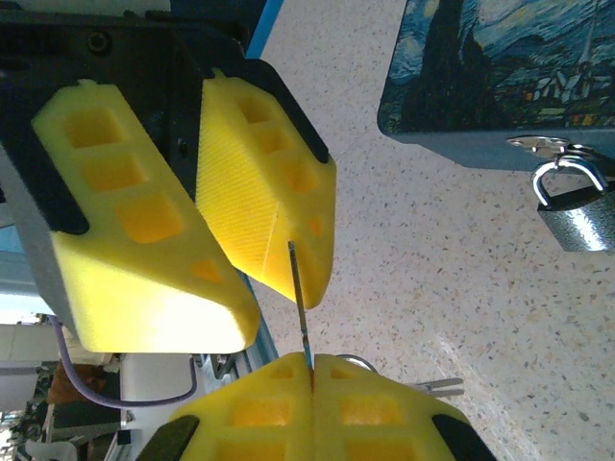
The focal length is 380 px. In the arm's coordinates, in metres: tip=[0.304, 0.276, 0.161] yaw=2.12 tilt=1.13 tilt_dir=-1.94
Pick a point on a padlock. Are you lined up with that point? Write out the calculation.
Padlock: at (579, 216)
Spot straight below the gripper: (564, 369)
Offset right in the image ≈ 0.030 m
Offset up in the image ≈ 0.063 m
Image right, in the arm's axes = (cos(yaw), sin(yaw)) = (cos(2.12), sin(2.12)) = (-0.522, 0.853)
Image up, in the arm's axes = (-sin(yaw), cos(yaw)) = (-0.853, -0.522)
Move = offset right × image right + offset up × image up = 0.030 × (-0.522, 0.853) + 0.063 × (-0.853, -0.522) = (-0.069, -0.007) m
Target = tip + move = (0.304, 0.276) + (-0.069, -0.007) = (0.235, 0.269) m
Distance to move = √((-0.069)² + (-0.007)²) = 0.069 m
Lined up (within 0.02 m)? 0.069 ≥ 0.02, so no
